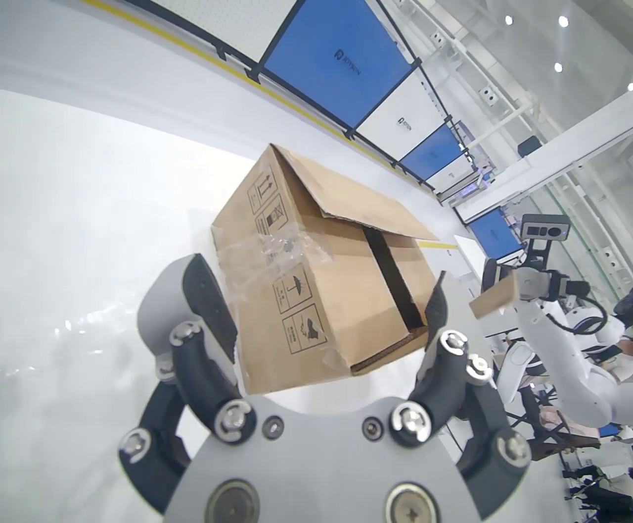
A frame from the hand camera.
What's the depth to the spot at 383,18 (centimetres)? 195.8 cm.
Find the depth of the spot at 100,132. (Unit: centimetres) 28.7 cm.
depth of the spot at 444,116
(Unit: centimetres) 315.0 cm.
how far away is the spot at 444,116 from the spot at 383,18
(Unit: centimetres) 165.1 cm.
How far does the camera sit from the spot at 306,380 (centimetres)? 20.0 cm.
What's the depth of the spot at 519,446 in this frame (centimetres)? 5.9 cm.
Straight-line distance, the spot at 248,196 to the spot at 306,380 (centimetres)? 19.6 cm.
